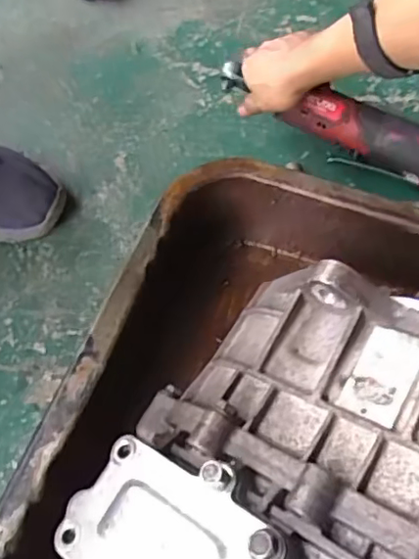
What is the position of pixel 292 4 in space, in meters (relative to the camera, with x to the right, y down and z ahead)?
(0.110, -0.365, 0.745)

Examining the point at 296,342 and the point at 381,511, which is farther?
the point at 296,342

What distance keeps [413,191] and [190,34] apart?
1.169 feet

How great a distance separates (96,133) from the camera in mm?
654

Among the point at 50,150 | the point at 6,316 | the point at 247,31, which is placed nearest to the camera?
the point at 6,316

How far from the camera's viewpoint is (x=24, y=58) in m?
0.722

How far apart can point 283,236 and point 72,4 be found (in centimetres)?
46.9

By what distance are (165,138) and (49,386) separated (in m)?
0.305

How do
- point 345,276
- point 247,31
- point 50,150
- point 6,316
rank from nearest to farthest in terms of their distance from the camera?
point 345,276
point 6,316
point 50,150
point 247,31

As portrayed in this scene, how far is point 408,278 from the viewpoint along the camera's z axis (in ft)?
1.684

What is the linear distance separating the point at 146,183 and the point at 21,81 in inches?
9.23

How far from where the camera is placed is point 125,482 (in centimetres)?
33.7

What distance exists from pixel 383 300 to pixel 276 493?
13.1 cm

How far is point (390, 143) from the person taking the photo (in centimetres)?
57.4

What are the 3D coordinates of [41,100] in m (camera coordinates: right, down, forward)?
(-0.205, -0.218, 0.685)

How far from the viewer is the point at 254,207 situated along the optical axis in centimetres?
52.1

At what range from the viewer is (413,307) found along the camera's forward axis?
0.360 meters

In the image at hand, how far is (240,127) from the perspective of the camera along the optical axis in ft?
2.123

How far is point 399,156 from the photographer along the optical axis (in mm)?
577

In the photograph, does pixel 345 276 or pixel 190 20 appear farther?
pixel 190 20

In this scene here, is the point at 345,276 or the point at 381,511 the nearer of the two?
the point at 381,511

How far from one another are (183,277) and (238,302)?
2.32 inches

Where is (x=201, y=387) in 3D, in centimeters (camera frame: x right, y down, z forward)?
(-0.6, 7.3, 40.0)
